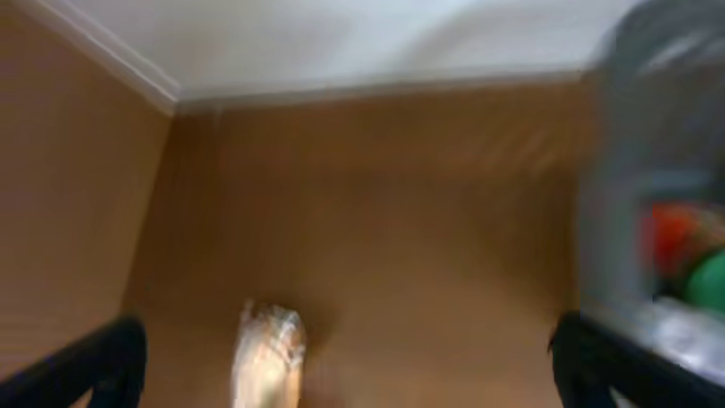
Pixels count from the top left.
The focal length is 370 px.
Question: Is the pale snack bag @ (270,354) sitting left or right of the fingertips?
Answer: left

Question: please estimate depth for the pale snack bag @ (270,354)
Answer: ~19.1 in

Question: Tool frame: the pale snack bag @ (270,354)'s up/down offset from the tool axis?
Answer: down by 12.5 in

